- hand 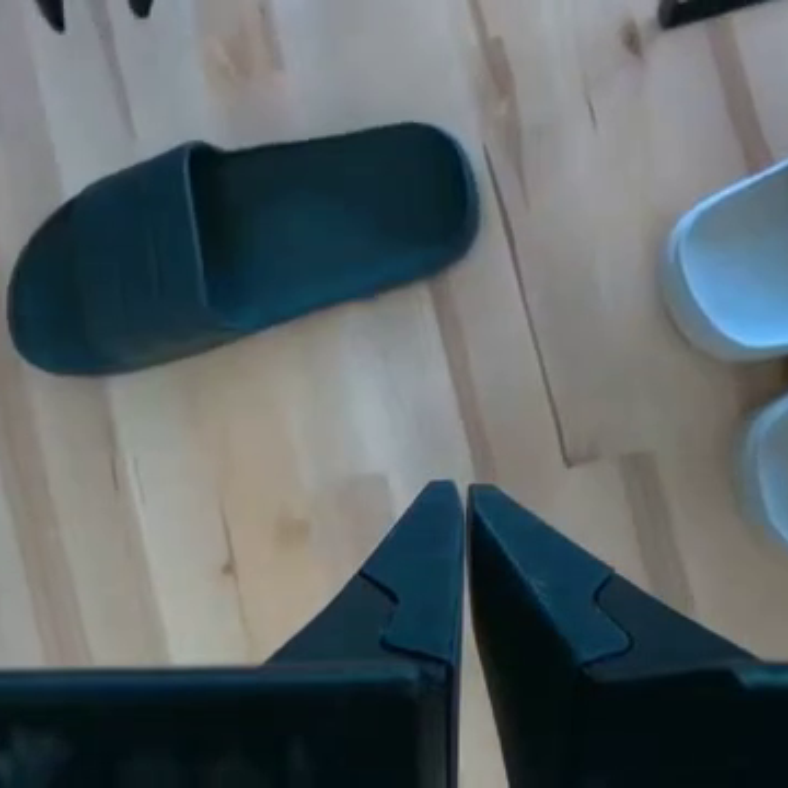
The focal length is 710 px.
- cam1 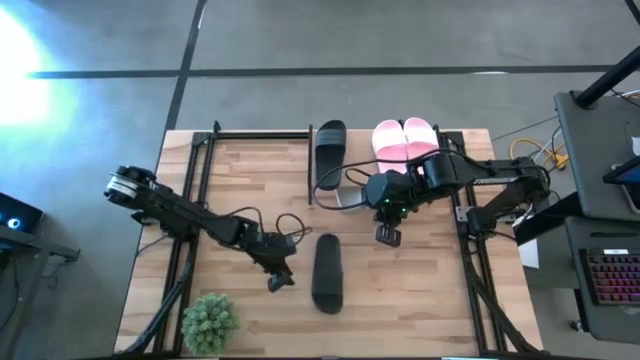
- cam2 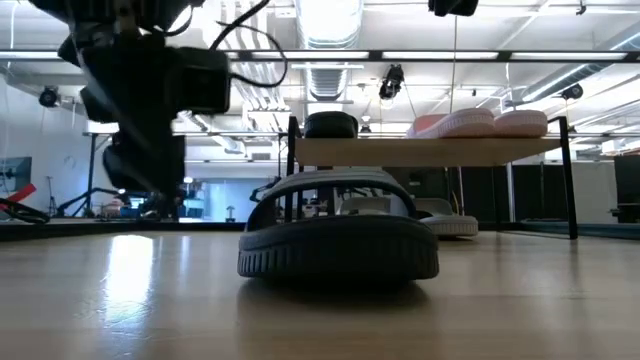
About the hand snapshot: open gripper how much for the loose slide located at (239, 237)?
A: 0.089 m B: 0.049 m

A

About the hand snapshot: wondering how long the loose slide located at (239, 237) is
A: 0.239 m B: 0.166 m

A

